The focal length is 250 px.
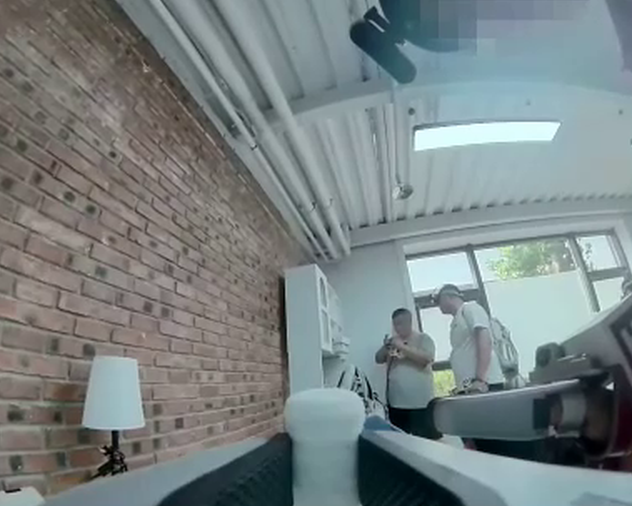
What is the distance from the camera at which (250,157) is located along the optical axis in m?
1.804

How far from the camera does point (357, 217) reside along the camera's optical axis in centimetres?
314.0

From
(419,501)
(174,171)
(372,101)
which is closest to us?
(419,501)

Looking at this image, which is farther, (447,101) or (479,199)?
(479,199)

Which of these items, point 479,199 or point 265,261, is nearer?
point 265,261

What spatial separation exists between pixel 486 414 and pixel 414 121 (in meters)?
2.313

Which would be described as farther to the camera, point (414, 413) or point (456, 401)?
point (414, 413)

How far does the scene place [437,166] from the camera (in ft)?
7.908

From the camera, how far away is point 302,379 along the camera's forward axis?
1.512 meters

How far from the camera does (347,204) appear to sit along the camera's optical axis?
291.0 cm

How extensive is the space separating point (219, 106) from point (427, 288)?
2.850 m

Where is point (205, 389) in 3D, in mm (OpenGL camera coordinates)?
(-477, -565, -909)

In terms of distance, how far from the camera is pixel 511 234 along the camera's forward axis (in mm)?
2855

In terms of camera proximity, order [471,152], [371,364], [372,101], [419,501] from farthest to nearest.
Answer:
[371,364] > [471,152] > [372,101] > [419,501]

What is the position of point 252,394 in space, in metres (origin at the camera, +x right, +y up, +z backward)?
(-0.357, -0.772, -1.215)

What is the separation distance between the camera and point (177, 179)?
43.03 inches

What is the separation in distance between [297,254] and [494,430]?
2501 mm

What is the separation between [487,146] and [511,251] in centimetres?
157.4

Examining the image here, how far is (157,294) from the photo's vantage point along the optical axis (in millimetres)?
833

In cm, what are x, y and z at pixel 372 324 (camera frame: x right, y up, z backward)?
(66.4, -81.3, -278.7)

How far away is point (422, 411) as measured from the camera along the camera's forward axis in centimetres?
170.1

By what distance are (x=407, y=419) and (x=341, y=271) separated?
191.5cm

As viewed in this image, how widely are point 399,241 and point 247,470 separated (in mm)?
3291
